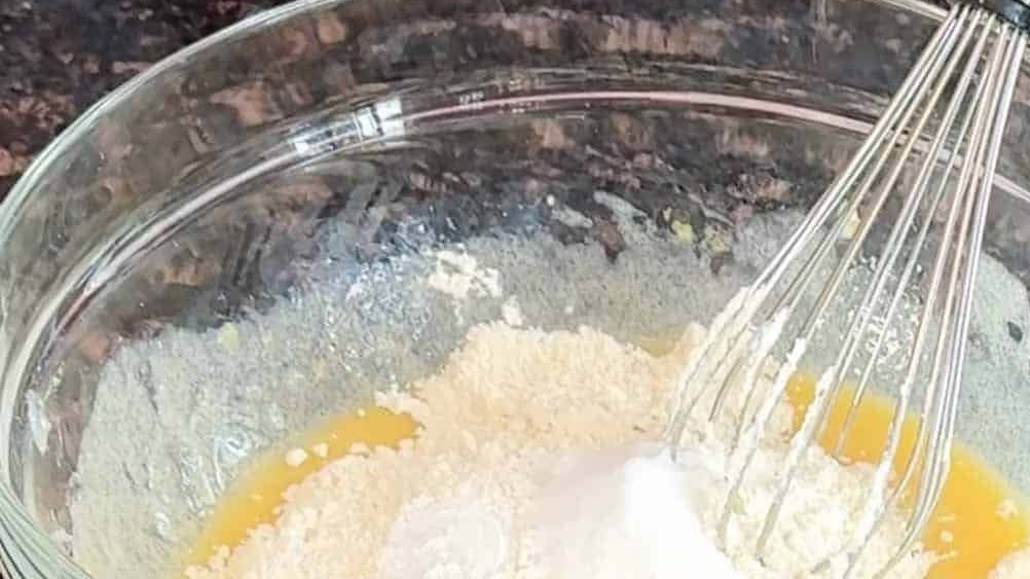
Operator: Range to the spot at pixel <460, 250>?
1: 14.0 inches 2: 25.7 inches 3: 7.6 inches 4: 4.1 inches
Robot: 2
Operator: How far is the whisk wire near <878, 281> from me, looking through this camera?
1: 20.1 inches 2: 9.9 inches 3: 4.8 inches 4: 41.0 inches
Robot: 1
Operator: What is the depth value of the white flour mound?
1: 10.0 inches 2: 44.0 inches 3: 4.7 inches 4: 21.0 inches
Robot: 4
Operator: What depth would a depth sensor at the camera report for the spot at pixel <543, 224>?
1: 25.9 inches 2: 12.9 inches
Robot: 1
